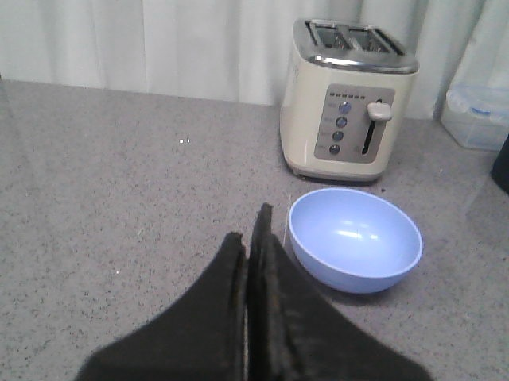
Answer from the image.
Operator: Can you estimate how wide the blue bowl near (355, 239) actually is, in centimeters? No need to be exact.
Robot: Roughly 13 centimeters.
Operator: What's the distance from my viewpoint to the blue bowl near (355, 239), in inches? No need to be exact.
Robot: Roughly 18 inches.
